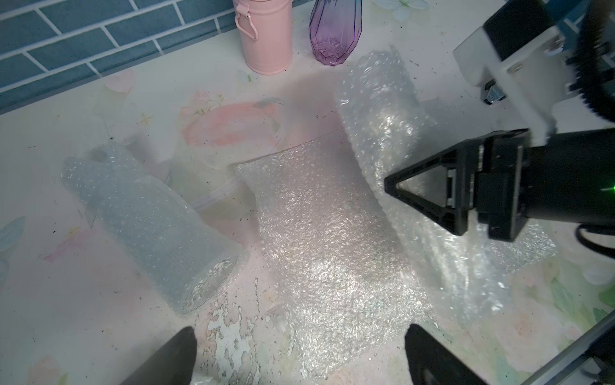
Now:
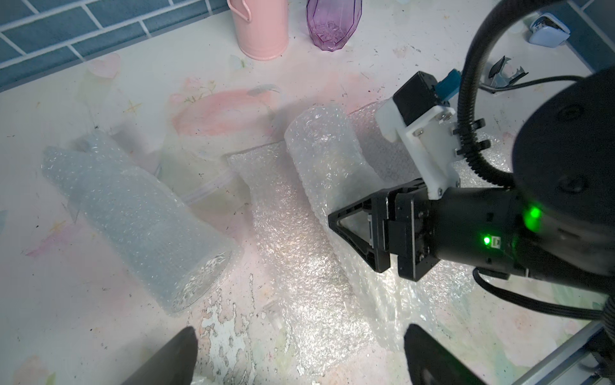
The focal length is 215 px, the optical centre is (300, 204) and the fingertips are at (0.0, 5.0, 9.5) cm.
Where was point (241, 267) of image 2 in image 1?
[247, 271]
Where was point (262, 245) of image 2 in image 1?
[266, 250]
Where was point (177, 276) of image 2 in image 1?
[187, 278]
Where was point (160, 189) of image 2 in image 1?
[172, 196]
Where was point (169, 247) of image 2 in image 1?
[180, 250]
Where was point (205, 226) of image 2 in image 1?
[213, 231]
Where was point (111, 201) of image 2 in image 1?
[126, 207]
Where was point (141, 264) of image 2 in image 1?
[153, 267]
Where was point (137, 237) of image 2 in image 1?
[150, 241]
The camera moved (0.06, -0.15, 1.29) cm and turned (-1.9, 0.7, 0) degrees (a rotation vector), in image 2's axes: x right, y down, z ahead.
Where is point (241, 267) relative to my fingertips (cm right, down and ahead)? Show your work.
Match in image 1: (247, 271)
Lens distortion: small
Corrected for the turn = (247, 271) rotated by (1.9, -0.7, 0) degrees = (245, 263)
Parallax in x = 245 − 241 = 4 px, too small to triangulate
Estimated depth ≈ 29.9 cm
Right of the camera ≈ -8.1 cm
Down from the camera ≈ 8.0 cm
Offset = (right, down, depth) − fingertips = (-8.1, 8.0, 29.9) − (0.0, 5.0, 9.5) = (-8.1, 3.0, 20.4) cm
If I closed now, would that point be between the fingertips? no
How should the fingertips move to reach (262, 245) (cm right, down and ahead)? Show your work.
Match in image 1: (266, 250)
Lens distortion: small
Corrected for the turn = (266, 250) rotated by (1.9, -0.7, 0) degrees = (264, 243)
Parallax in x = 264 − 262 = 2 px, too small to triangulate
Estimated depth ≈ 30.6 cm
Right of the camera ≈ -5.5 cm
Down from the camera ≈ 5.4 cm
Offset = (right, down, depth) − fingertips = (-5.5, 5.4, 30.6) − (0.0, 5.0, 9.5) = (-5.5, 0.4, 21.1) cm
If I closed now, would that point be between the fingertips? no
